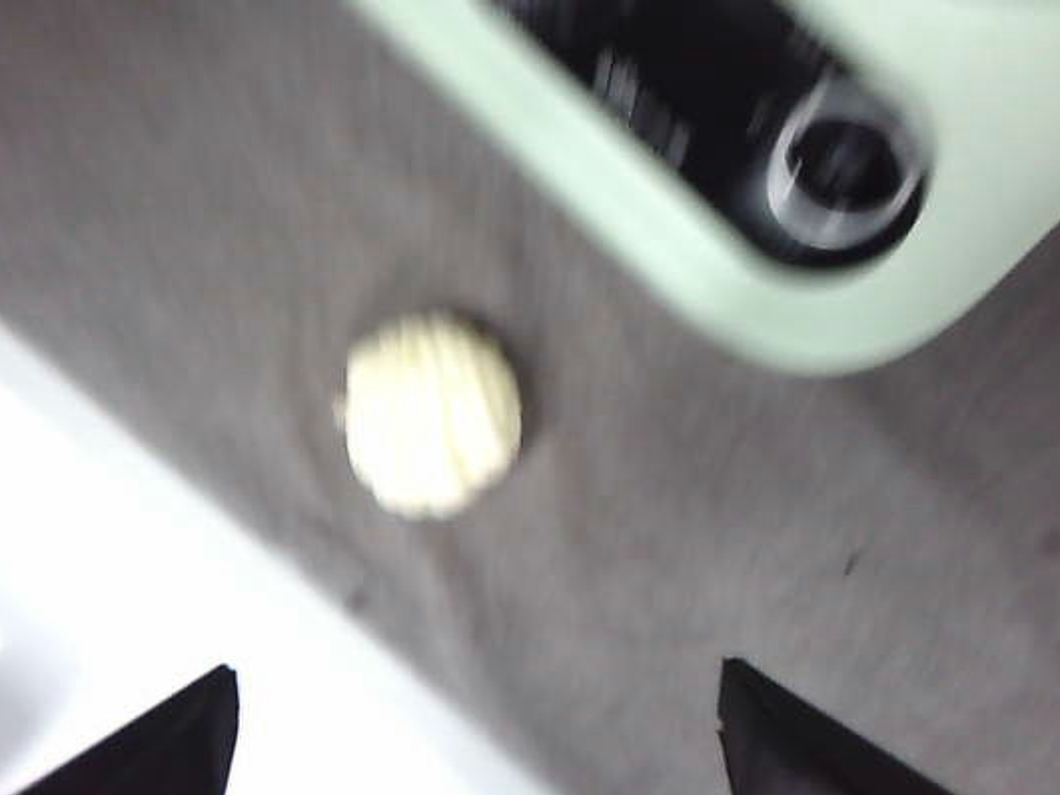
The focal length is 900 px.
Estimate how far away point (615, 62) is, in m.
0.220
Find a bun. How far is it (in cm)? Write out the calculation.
Position in the image: (434, 414)
Edge pixels: (344, 433), (522, 396)
Size in pixels = sqrt((522 - 344)^2 + (433 - 396)^2) = 182 px
Physical size ≈ 5.5 cm
Depth = focal length * physical size / size in pixels = 900 * 5.5 / 182 = 27.2 cm
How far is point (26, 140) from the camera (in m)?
0.285
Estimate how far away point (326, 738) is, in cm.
31.1
